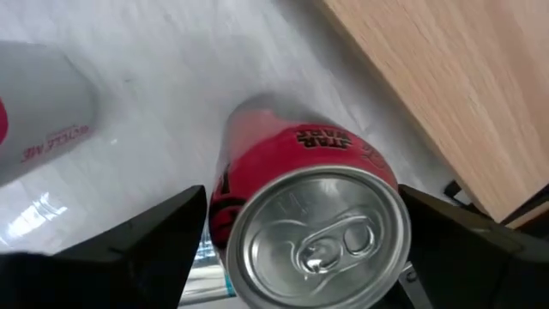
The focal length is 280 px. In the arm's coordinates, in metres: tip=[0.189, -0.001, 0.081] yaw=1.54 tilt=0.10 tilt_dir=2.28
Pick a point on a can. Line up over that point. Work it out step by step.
Can: pixel (310, 221)
Going straight down, the gripper lands at: (298, 201)
Gap right in the picture ≈ -0.001 m
Gap up in the picture ≈ 0.006 m, ignoring height (the point only appears below the landing spot because of the viewpoint)
Picture right, in the arm's axes = (cos(yaw), sin(yaw)) = (cos(1.54), sin(1.54)) = (0.031, 1.000)
Picture up, in the arm's axes = (-sin(yaw), cos(yaw)) = (-1.000, 0.031)
Move = gap right · picture right + gap up · picture up = -0.001 · (0.031, 1.000) + 0.006 · (-1.000, 0.031) = (-0.006, -0.001) m
Goal = tip + move = (0.189, -0.001) + (-0.006, -0.001) = (0.183, -0.002) m
Distance to move = √((-0.006)² + (-0.001)²) = 0.006 m
Lined up before moving (within 0.02 m)? 0.006 < 0.02, so yes
